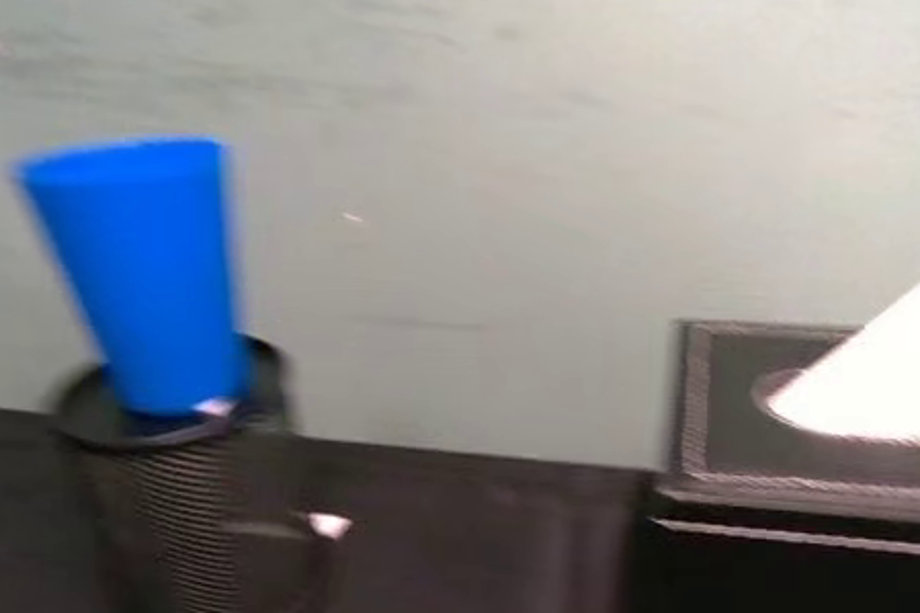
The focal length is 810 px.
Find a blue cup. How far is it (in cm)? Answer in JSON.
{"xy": [132, 212], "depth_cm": 23.5}
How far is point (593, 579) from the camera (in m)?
0.34
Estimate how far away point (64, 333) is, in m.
0.82
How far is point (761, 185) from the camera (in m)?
0.57
